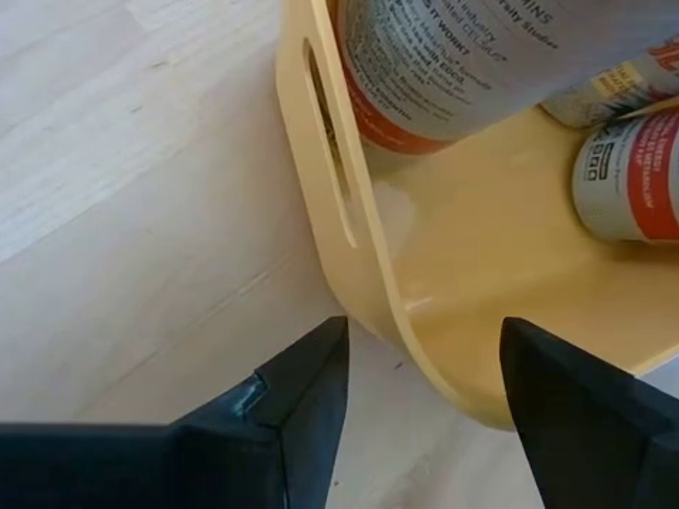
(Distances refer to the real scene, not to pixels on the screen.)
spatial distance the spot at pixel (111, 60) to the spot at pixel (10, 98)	3.0 centimeters
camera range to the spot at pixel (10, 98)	13.9 centimeters
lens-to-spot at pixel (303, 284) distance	16.5 centimeters
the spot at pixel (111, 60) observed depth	14.8 centimeters
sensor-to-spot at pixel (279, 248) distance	16.2 centimeters
